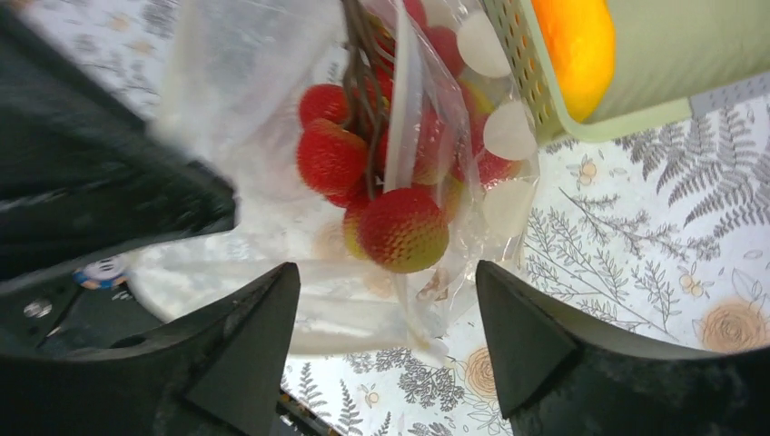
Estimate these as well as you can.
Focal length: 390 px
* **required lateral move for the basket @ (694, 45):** Right
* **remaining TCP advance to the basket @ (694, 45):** 19.4 centimeters
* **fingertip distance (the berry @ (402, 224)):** 1.9 centimeters
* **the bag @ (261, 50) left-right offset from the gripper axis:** 10.0 centimeters to the left
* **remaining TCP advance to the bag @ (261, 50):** 21.8 centimeters
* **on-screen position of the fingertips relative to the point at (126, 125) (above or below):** Below
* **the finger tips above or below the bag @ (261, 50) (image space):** Below
